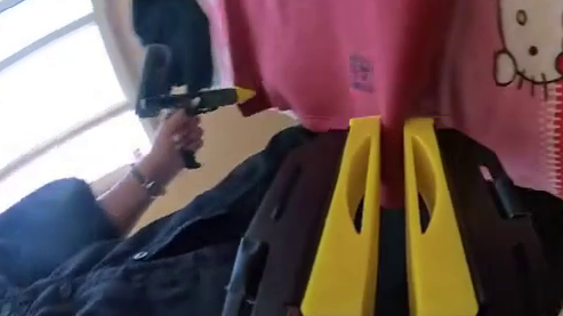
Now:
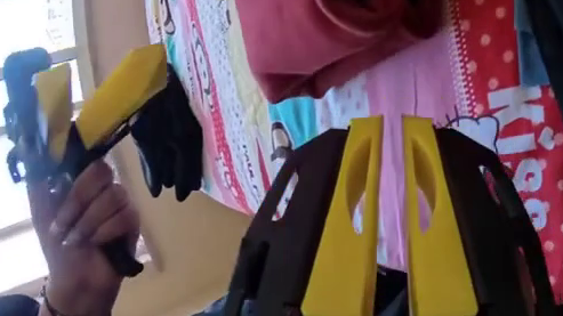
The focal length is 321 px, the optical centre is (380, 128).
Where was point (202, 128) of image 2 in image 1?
[208, 16]
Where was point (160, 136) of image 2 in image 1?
[167, 32]
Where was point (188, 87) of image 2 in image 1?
out of view
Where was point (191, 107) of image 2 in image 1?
out of view
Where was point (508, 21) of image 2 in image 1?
out of view
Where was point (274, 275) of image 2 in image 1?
on the gripper
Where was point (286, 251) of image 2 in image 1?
on the gripper
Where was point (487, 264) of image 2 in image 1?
on the gripper
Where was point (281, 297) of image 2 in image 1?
on the gripper
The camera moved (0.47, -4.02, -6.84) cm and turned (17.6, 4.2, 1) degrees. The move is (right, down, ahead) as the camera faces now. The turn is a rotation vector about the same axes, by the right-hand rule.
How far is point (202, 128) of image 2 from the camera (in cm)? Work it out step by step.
Same point in image 1: (208, 16)
Lens distortion: too large to triangulate
Depth by eye ≈ 77.0 cm
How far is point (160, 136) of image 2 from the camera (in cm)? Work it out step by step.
Same point in image 1: (167, 32)
Lens distortion: too large to triangulate
Depth by eye ≈ 76.0 cm
